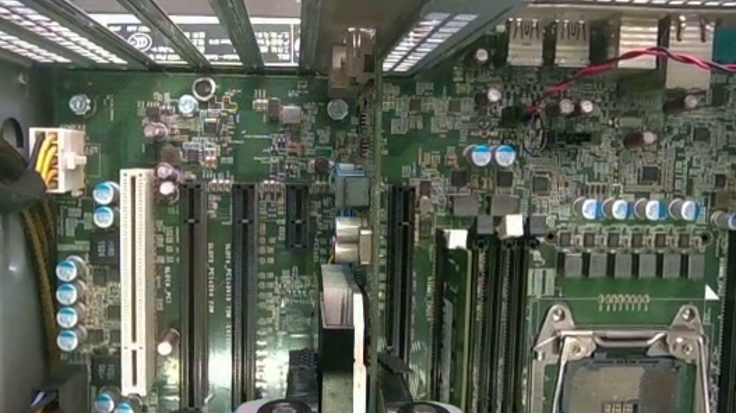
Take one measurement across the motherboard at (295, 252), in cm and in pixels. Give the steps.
True size ~ 27.2 cm
Edges: (60, 246), (726, 263)
Size in pixels = sqrt((726 - 60)**2 + (263 - 246)**2) = 666 px
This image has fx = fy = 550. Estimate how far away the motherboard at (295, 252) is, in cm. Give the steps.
Distance = focal length * true size / size in pixels = 550 * 27.2 / 666 = 22.5 cm
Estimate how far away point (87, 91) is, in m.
0.212
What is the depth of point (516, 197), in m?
0.221
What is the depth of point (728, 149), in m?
0.224
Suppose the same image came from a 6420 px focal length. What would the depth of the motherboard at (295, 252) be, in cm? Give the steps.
Distance = focal length * true size / size in pixels = 6420 * 27.2 / 666 = 262.2 cm
